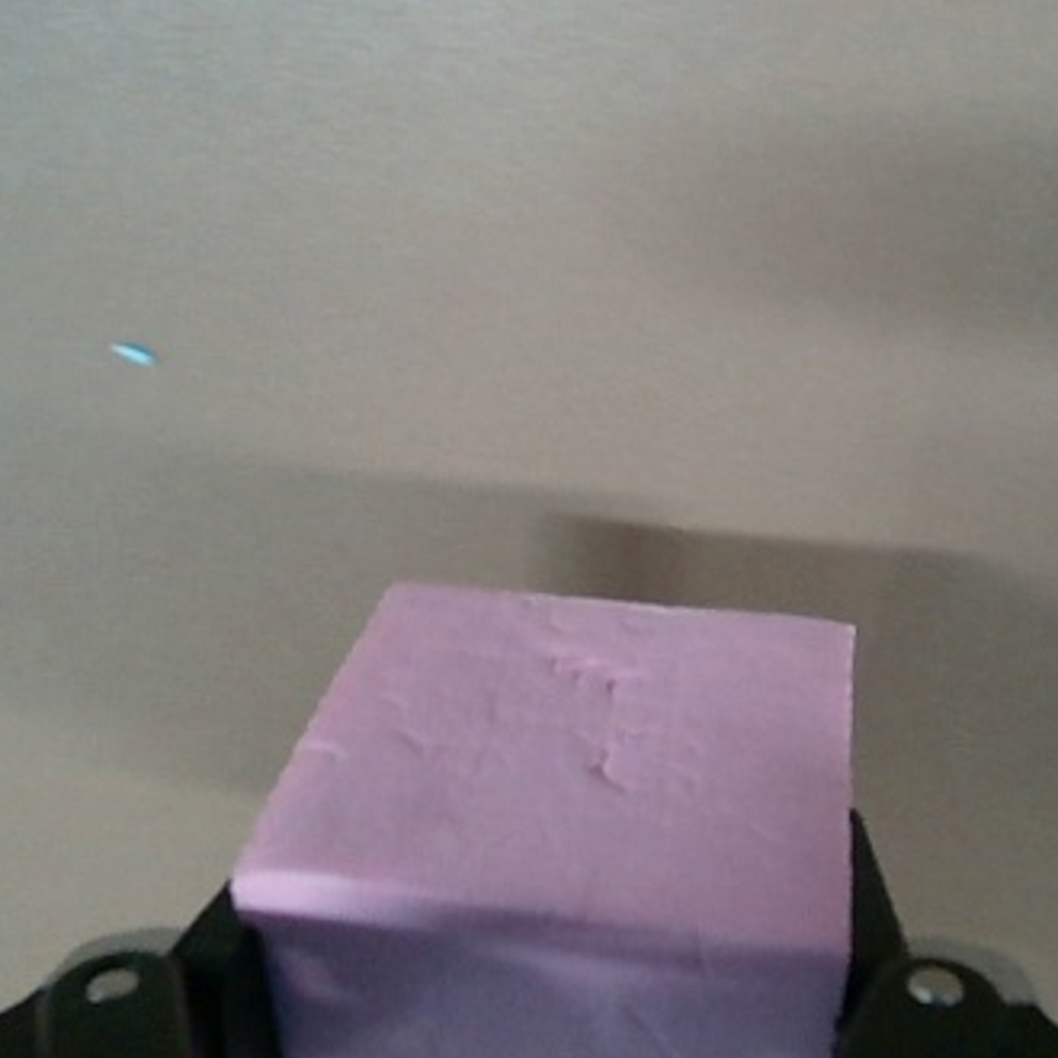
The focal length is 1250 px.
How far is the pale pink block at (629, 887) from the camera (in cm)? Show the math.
Physical span ≈ 6.1 cm
Opposite edges: (235, 884), (847, 890)
Span in the image = √((847 − 235)² + (890 − 884)²) = 612 px
Depth = focal length × physical span ÷ span in the image = 1250 × 6.1 ÷ 612 = 12.5 cm
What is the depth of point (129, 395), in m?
0.22
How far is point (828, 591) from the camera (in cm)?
21.6
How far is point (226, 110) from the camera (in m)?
0.20
